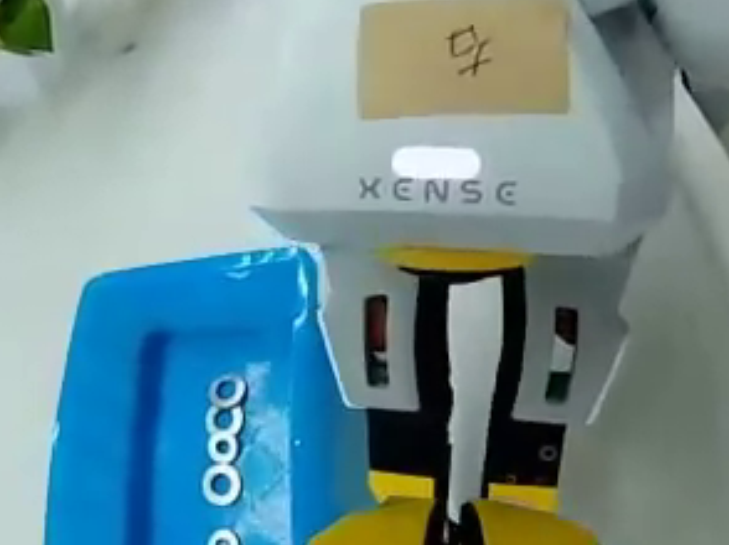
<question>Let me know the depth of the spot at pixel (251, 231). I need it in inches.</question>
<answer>About 11.8 in.</answer>
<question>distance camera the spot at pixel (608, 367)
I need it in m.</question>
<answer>About 0.123 m.</answer>
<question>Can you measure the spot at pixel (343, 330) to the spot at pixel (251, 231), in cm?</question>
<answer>About 17.2 cm.</answer>
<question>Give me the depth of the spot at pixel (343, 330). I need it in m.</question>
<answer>About 0.145 m.</answer>
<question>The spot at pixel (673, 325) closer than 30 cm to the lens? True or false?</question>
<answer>True.</answer>
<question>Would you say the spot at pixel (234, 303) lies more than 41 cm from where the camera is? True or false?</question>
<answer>False.</answer>
